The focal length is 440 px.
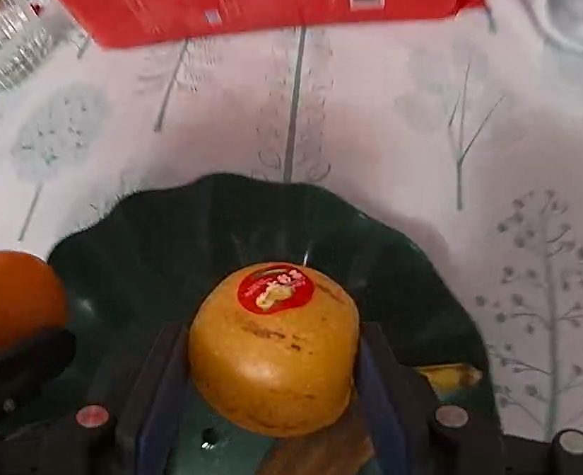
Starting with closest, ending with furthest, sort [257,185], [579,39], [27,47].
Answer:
[257,185]
[579,39]
[27,47]

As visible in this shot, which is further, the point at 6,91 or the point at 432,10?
the point at 6,91

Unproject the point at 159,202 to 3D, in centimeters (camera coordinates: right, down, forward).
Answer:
(-6.5, -1.7, 20.5)

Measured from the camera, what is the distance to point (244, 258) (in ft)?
0.65

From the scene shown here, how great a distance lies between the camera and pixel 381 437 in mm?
89

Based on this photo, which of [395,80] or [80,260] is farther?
[395,80]

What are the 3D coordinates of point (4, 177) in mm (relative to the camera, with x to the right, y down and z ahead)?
(-209, -42, 263)

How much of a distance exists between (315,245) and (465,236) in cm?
7.6

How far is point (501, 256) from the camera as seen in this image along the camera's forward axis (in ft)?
0.64

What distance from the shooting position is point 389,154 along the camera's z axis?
0.22 m

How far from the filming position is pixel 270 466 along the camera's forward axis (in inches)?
5.67

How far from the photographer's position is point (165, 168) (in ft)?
0.79

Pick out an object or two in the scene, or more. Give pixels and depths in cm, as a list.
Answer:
- red sticker (275,289): 11.3 cm
- mandarin (11,311): 12.3 cm

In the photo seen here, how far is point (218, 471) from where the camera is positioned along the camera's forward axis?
17.1 cm

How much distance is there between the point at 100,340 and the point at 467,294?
180mm

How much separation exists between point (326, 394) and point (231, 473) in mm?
98

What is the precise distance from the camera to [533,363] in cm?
17.3

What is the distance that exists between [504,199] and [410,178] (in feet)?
0.17
